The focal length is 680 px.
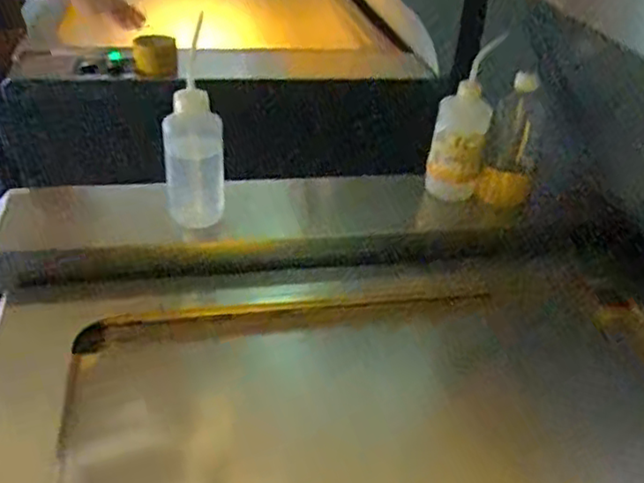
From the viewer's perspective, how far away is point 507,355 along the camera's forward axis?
2.993 feet

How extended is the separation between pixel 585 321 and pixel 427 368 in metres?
0.223

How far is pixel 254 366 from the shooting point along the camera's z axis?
89.3 cm

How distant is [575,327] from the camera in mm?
911

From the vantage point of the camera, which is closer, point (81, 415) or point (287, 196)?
point (81, 415)

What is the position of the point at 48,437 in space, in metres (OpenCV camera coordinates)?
(-0.358, 0.257, 0.885)

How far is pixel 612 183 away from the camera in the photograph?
94.4 centimetres

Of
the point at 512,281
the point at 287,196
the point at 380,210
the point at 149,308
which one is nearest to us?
the point at 149,308

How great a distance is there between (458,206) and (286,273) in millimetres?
305

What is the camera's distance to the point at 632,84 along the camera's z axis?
0.888 metres

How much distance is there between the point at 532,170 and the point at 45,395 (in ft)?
2.411

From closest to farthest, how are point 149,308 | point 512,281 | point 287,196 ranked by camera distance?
1. point 149,308
2. point 512,281
3. point 287,196

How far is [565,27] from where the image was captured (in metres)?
0.901

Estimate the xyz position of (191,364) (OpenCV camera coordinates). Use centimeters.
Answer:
(-16.8, 15.9, 87.6)

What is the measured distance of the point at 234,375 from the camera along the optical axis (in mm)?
895

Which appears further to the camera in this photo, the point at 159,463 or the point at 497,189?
the point at 497,189

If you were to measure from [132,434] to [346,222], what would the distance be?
0.471 meters

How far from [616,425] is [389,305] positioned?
32.7 cm

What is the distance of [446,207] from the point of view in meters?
1.040

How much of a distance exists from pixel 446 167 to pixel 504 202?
0.325ft

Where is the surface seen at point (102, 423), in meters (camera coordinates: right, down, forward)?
(-0.288, 0.240, 0.891)

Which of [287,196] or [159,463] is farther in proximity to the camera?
[287,196]

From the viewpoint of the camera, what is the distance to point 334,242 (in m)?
0.902
